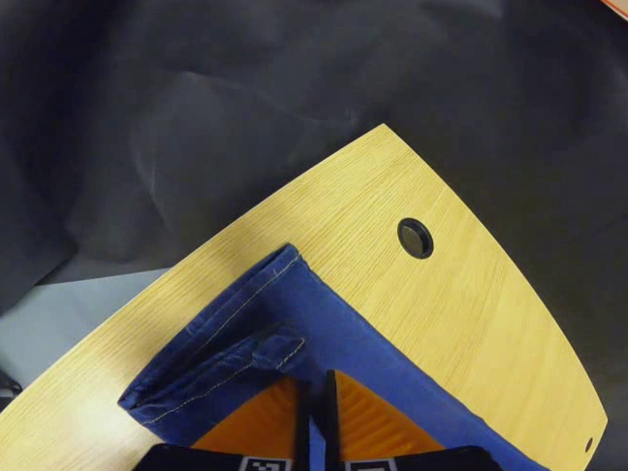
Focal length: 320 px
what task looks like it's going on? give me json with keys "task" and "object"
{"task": "handling, maybe folding or straightening", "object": "blue denim fabric"}
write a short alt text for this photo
orange gripper fingers over blue denim on a wooden table
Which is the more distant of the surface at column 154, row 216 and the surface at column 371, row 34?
surface at column 154, row 216
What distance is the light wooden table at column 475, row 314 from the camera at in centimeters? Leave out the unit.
38.5
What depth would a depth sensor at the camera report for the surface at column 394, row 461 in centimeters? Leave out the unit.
6.4
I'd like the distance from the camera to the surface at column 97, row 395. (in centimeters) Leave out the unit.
16.5
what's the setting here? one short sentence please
a light wooden table with curved edges, with dark sheeting around it.
